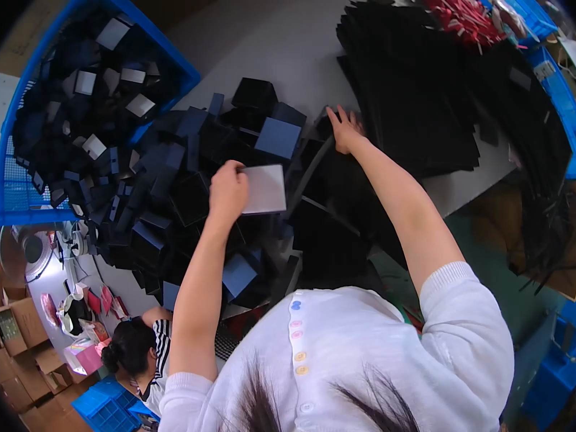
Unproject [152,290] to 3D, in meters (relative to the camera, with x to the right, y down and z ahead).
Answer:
(-0.410, 0.220, 0.557)

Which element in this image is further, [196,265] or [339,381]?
[196,265]

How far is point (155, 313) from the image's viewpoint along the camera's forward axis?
61.3cm

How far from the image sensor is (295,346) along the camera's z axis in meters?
0.229

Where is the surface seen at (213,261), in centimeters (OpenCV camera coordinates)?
(-11.8, 7.1, 33.3)

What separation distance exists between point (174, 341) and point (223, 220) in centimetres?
21.2

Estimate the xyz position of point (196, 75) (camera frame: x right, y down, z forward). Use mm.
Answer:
(-305, -461, 581)

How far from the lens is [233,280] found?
1.689 ft

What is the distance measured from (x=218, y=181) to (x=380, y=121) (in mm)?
342

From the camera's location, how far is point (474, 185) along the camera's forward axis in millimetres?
520

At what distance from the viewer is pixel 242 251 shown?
1.737 ft

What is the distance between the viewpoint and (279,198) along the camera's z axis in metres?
0.400

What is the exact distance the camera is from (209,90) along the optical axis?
2.053ft

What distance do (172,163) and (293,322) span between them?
0.346 meters

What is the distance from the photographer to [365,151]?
416mm

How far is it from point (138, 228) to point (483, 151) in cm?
101.0

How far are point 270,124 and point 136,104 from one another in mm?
466

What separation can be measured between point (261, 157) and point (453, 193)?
559 millimetres

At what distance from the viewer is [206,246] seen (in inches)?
12.88
